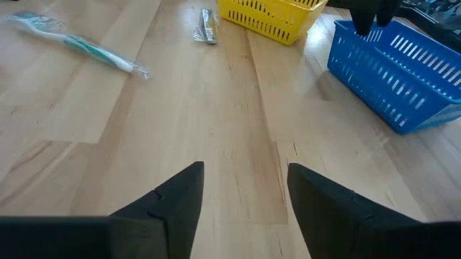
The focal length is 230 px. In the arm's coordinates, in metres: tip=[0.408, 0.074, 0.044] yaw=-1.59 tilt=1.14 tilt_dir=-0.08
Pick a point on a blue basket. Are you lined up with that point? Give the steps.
Blue basket: pixel (394, 65)
Where the gripper would land if lowered vertically: (232, 223)
Offset right in the picture: about 0.147 m
Offset up in the picture: about 0.135 m
Picture right, in the arm's axes = (cos(yaw), sin(yaw)) = (cos(-1.59), sin(-1.59)) = (-0.019, -1.000)
Picture up, in the arm's axes = (-sin(yaw), cos(yaw)) = (1.000, -0.019)
Move = offset right * picture right + offset up * picture up = 0.147 * (-0.019, -1.000) + 0.135 * (1.000, -0.019) = (0.132, -0.150) m
Goal = tip + move = (0.408, 0.074) + (0.132, -0.150) = (0.540, -0.076) m
Length of the move = sqrt(0.132^2 + (-0.150)^2) = 0.200 m
Lined up (within 0.02 m)? 0.200 >= 0.02, so no
